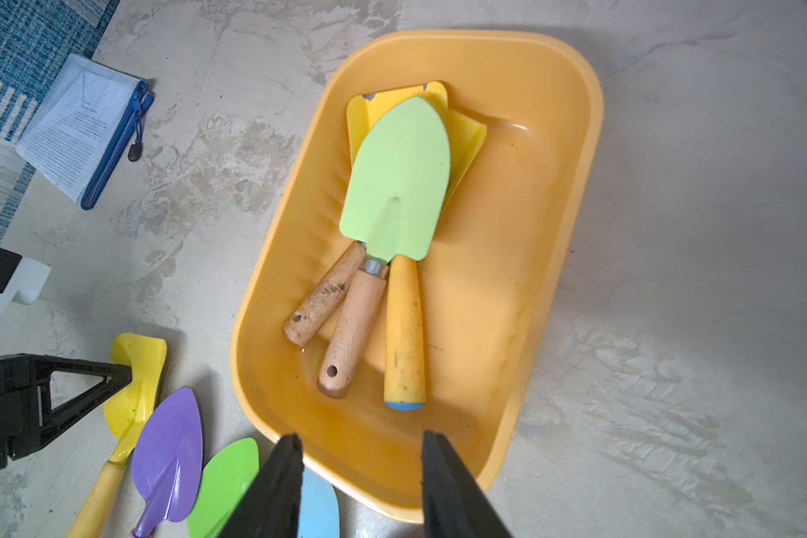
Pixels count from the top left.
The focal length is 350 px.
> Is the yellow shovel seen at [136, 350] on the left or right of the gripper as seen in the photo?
Left.
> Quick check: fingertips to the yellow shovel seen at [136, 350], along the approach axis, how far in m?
About 0.190 m.
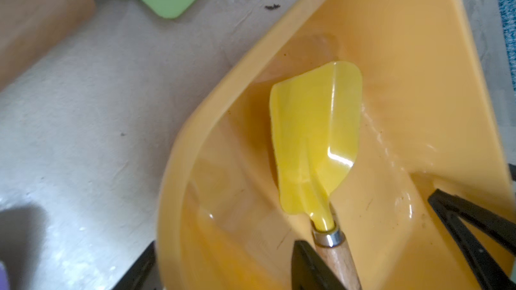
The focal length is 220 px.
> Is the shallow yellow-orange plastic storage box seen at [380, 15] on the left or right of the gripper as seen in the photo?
Right.
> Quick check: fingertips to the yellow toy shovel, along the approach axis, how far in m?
About 0.054 m.
